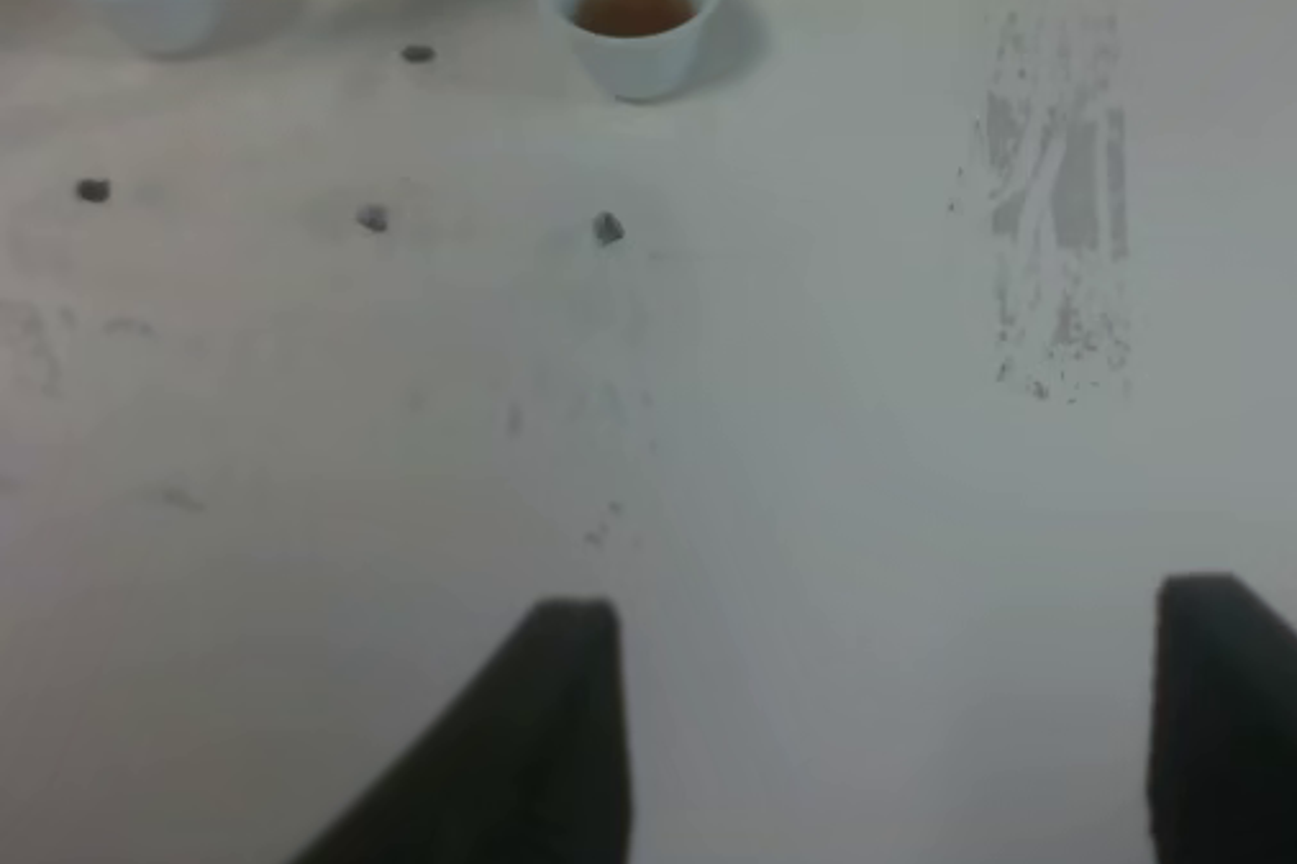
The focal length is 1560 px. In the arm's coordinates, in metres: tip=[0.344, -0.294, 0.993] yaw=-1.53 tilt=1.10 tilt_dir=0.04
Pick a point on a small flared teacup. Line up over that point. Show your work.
Small flared teacup: at (634, 11)
Spot straight below the gripper: below the image
Offset right in the image ~ -0.051 m
Offset up in the image ~ 0.337 m
Image right, in the arm's axes = (cos(yaw), sin(yaw)) = (cos(-1.53), sin(-1.53)) = (0.041, -0.999)
Image up, in the arm's axes = (-sin(yaw), cos(yaw)) = (0.999, 0.041)
Move = offset right * image right + offset up * image up = -0.051 * (0.041, -0.999) + 0.337 * (0.999, 0.041) = (0.335, 0.065) m
New position = tip + move = (0.344, -0.294) + (0.335, 0.065) = (0.679, -0.229) m
Distance to move = sqrt(0.335**2 + 0.065**2) = 0.341 m
Lined up before moving (within 0.02 m)? 0.341 >= 0.02, so no
